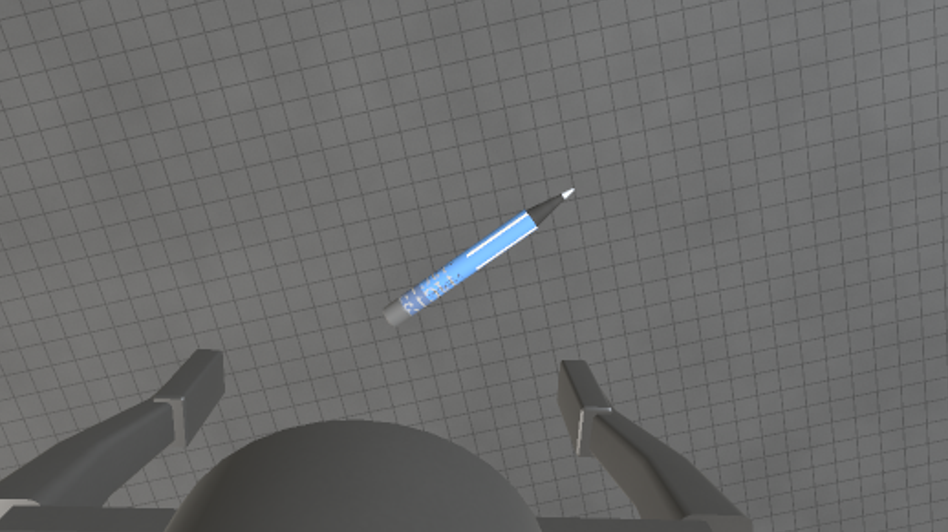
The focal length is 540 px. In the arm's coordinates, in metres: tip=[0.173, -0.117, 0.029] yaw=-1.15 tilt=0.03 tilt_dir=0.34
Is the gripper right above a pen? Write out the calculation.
Pen: at (471, 260)
Spot straight below the gripper: (410, 263)
Error right in the image: about 0.027 m
Error up in the image: about 0.006 m
Image right, in the arm's axes = (cos(yaw), sin(yaw)) = (cos(-1.15), sin(-1.15)) = (0.408, -0.913)
Image up, in the arm's axes = (-sin(yaw), cos(yaw)) = (0.913, 0.408)
Move = error right * image right + error up * image up = 0.027 * (0.408, -0.913) + 0.006 * (0.913, 0.408) = (0.016, -0.022) m
Target = tip + move = (0.173, -0.117) + (0.016, -0.022) = (0.189, -0.139) m
Length of the move = sqrt(0.016^2 + (-0.022)^2) = 0.027 m
Lined up (within 0.02 m)? 0.027 >= 0.02, so no
